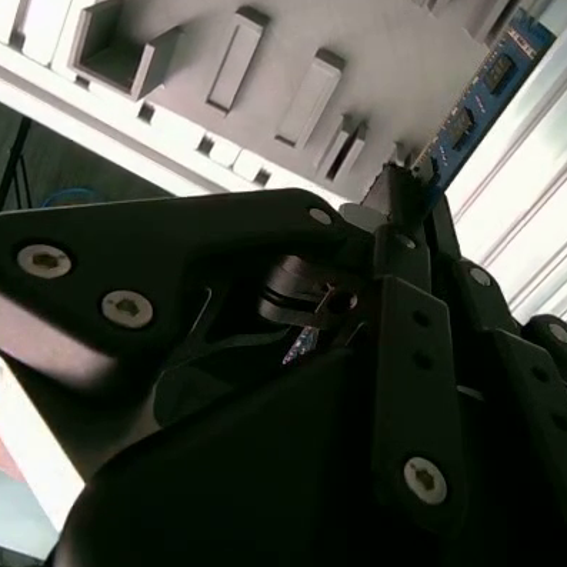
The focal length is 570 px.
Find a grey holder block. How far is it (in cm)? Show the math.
Location: (130, 67)
Endpoints: (78, 25), (169, 68)
Size in the image = sqrt((169 - 78)^2 + (68 - 25)^2) = 101 px
Real size: about 4.9 cm
Distance from the camera = focal length * real size / size in the image = 570 * 4.9 / 101 = 27.7 cm
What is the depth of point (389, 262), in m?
0.114
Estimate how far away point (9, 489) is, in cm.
166.0
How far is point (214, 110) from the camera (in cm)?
32.1
